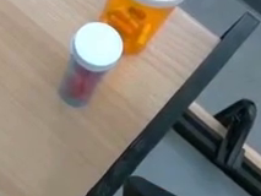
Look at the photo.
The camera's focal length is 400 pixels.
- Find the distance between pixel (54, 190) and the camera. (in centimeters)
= 23.7
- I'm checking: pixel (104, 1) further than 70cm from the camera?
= No.
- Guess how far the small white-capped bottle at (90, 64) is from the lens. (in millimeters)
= 211
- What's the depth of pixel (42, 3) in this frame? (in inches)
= 11.3
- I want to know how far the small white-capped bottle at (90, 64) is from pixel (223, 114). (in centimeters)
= 28.4
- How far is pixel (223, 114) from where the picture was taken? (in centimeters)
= 46.7
